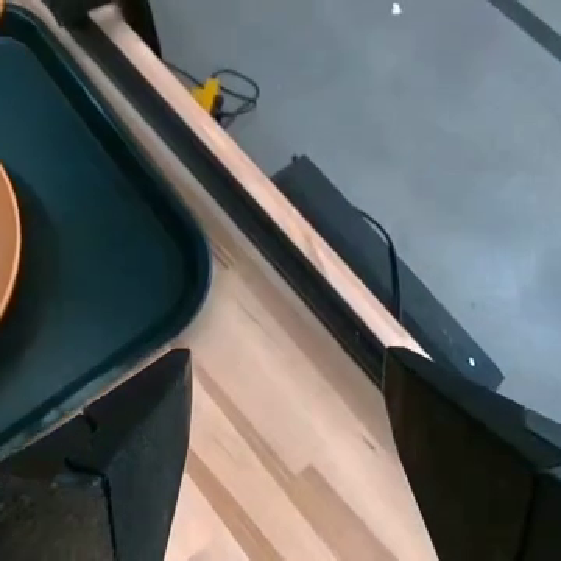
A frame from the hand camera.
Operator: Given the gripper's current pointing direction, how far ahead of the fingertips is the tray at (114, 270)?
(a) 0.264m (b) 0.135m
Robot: (a)
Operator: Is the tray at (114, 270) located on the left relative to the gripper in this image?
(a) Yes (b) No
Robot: (a)
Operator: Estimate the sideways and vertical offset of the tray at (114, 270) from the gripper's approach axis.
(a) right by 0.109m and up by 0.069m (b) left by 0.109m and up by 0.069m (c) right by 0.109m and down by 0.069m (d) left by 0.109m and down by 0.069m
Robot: (d)
